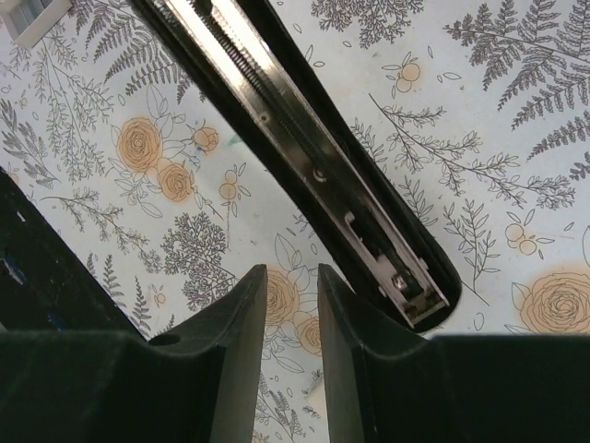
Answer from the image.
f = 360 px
Find the distance between the surface at (234, 42) and the camera. No need to be exact.

11 cm.

Find the distance between the surface at (104, 178) and the camera. No need to be exact.

28 cm.

Find the distance between the surface at (466, 197) and the camera. No need to be exact.

20 cm.

Find the distance between the surface at (262, 41) and the camera. No need to be exact.

11 cm.

Find the distance between the surface at (383, 147) and the camera. No need to be exact.

21 cm.

Find the distance between the surface at (359, 89) and the camera. No need to be exact.

21 cm.

